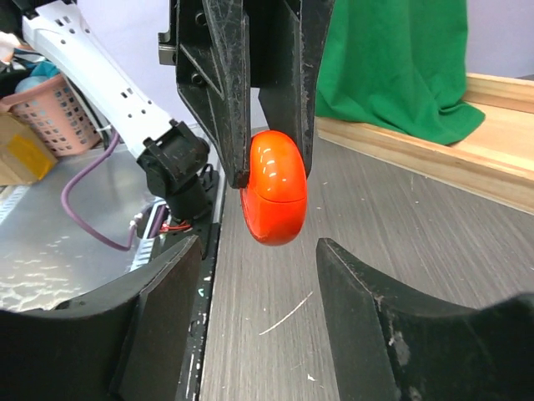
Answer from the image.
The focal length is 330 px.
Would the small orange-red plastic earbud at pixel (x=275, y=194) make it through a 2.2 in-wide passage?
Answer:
yes
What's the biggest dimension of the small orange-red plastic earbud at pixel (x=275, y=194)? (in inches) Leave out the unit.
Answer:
1.8
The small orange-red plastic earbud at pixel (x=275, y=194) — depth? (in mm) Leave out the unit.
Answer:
121
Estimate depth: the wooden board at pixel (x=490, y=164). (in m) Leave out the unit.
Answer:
0.404
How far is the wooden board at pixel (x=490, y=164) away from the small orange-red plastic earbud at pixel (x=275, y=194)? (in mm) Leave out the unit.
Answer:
400
